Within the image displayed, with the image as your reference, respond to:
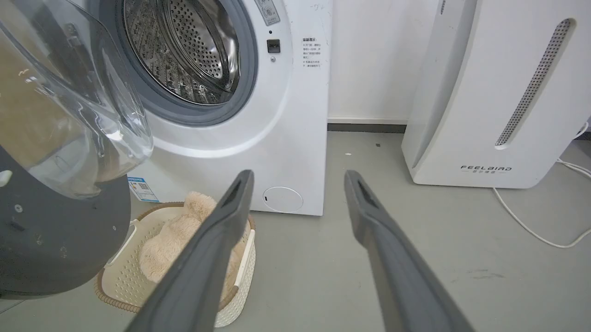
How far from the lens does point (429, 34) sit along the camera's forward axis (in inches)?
29.55

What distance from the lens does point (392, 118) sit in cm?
96.8

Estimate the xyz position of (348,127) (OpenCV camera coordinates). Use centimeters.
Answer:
(24.0, -16.1, 102.5)

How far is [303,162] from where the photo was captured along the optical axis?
0.535m

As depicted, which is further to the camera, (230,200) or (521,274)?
(521,274)

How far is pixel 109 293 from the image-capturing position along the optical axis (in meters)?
0.415

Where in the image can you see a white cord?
(527, 228)

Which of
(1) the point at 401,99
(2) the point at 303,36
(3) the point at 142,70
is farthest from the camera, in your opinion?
(1) the point at 401,99

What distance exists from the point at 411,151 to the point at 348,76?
0.368 m

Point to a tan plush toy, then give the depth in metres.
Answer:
[185,222], 0.508 metres

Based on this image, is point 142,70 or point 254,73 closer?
point 254,73

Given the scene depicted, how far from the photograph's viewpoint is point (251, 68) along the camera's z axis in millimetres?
430

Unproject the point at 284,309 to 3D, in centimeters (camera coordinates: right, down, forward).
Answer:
(-2.5, 33.0, 50.2)

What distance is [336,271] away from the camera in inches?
22.10

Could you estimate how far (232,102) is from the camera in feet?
1.576

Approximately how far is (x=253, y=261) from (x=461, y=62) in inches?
26.20

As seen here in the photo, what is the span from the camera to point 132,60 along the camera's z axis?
1.667 ft

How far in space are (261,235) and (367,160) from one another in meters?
0.505
